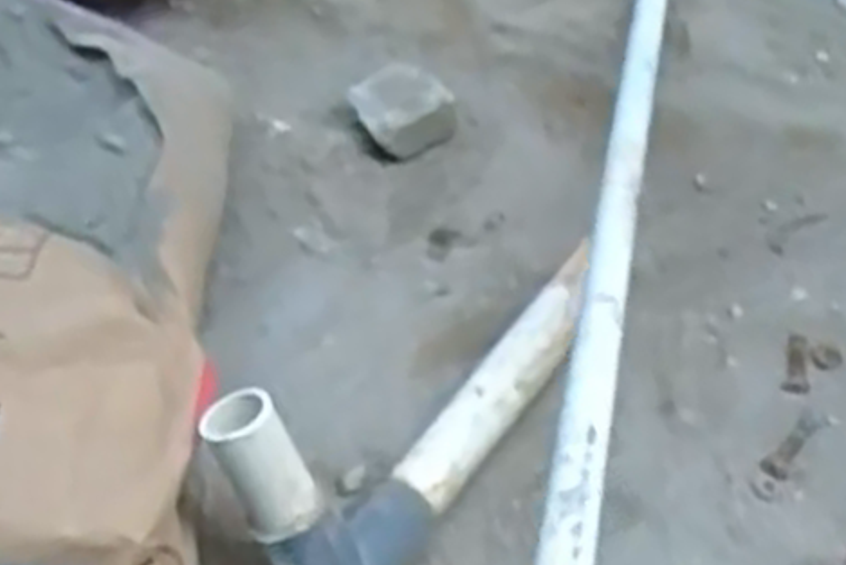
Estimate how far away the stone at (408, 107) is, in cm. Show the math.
Edge pixels: (358, 131), (450, 90)
True span ≈ 6.3 cm
Apparent span = √((450 − 358)² + (131 − 90)²) = 101 px
Focal length ≈ 1440 px
Depth = focal length × true span / apparent span = 1440 × 6.3 / 101 = 89.8 cm
